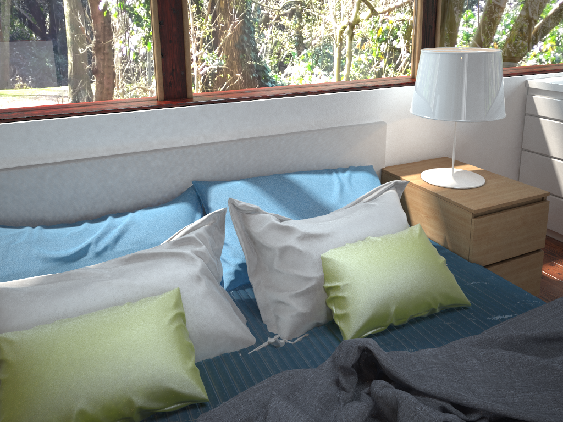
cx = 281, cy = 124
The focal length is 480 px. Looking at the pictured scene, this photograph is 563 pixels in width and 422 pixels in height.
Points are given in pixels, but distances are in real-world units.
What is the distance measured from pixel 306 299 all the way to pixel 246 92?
1.01 meters

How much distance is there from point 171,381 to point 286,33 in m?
1.51

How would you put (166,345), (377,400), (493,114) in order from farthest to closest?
1. (493,114)
2. (166,345)
3. (377,400)

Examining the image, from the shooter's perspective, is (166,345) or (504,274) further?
(504,274)

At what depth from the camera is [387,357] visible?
105 centimetres

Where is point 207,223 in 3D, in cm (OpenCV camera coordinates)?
(-25, 34, 164)

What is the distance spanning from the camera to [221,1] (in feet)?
6.75

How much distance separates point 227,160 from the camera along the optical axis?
6.61ft

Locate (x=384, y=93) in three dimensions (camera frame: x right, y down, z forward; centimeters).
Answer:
(50, -15, 234)

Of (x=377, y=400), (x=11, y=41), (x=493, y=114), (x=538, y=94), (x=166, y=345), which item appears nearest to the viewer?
(x=377, y=400)

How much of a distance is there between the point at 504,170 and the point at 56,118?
2.39 meters

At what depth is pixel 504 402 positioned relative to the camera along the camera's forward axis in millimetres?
1022

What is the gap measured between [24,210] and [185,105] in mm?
693

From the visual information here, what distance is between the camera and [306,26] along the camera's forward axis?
2.25 metres

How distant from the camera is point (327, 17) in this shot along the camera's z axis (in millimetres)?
2286

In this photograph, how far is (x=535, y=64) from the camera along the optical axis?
2957mm

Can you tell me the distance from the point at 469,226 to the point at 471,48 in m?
0.83

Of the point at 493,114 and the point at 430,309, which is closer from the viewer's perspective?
the point at 430,309

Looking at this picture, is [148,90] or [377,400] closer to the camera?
[377,400]

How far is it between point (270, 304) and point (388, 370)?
1.85ft

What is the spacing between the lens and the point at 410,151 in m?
2.48

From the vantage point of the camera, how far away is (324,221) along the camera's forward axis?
5.66 ft

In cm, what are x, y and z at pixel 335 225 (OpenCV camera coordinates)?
(19, 35, 166)
